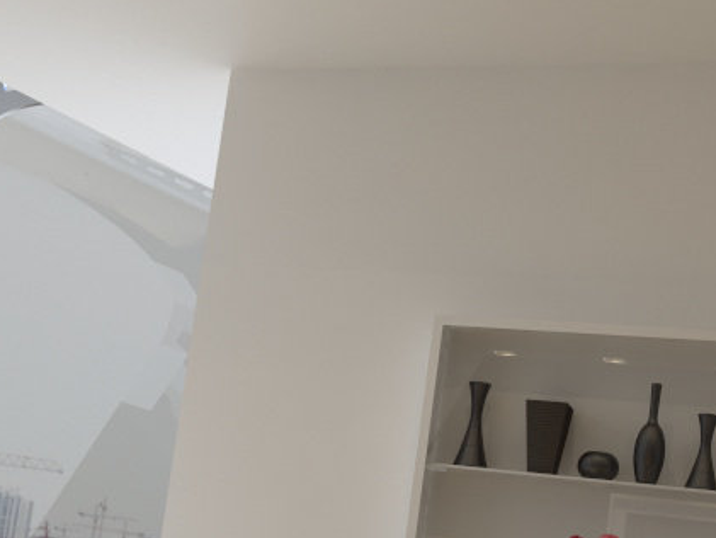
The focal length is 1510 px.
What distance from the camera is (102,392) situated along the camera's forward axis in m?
8.27

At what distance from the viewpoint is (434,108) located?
5.05 meters

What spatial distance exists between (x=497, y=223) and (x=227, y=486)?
1.22 metres

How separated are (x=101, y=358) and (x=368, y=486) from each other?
3.71 m

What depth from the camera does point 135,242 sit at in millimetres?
8091

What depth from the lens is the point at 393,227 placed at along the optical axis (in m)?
4.99

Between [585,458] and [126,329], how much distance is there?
4327 mm

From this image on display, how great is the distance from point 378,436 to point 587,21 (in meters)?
1.40

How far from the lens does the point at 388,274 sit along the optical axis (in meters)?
4.95

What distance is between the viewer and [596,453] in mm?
4423

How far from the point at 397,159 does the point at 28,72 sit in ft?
4.93

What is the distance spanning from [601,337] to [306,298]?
102 cm

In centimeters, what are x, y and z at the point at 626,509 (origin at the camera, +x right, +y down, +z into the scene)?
(76, 69, 435)

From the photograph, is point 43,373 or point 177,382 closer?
point 43,373

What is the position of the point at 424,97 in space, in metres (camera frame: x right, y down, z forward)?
(0.21, -0.55, 5.07)

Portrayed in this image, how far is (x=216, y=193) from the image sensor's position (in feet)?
17.1

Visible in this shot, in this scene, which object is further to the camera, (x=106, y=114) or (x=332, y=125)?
(x=106, y=114)

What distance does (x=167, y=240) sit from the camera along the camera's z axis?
824 cm

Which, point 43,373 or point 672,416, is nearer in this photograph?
point 672,416

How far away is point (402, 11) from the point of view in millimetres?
4677

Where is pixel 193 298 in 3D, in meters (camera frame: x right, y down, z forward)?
(-0.95, 0.17, 8.65)

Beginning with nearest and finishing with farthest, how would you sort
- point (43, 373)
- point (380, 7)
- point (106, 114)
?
point (380, 7) < point (106, 114) < point (43, 373)

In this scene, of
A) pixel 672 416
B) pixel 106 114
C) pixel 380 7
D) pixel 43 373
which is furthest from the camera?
pixel 43 373
